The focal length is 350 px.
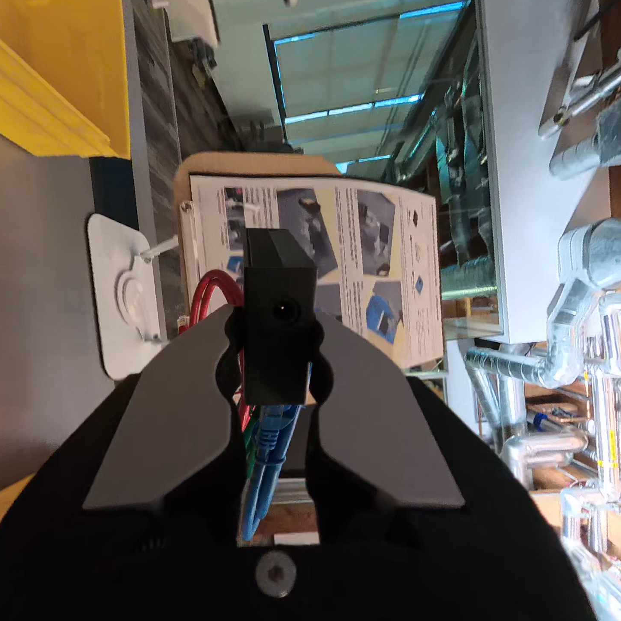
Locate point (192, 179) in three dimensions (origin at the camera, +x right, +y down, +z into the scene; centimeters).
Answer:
(-14.9, -16.0, 43.1)

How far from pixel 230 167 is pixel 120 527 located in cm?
46.3

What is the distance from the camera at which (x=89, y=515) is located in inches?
2.20

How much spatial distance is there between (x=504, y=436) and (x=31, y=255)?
156.51 inches

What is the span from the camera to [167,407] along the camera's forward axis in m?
0.080

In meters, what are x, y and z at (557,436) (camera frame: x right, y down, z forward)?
(2.025, 1.067, 2.994)

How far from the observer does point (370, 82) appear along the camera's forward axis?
4.904 m

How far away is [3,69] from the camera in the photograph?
238 millimetres

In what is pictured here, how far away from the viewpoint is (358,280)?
1.675 ft

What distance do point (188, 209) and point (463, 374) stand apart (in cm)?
418.6

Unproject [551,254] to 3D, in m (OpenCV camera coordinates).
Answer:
(1.758, -0.388, 2.769)

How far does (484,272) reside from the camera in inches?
155.34

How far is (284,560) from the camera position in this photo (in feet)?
0.162

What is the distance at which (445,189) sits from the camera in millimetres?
4575

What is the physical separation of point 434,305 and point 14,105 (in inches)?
23.81

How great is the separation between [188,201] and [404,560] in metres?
0.432

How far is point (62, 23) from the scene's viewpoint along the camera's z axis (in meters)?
0.369
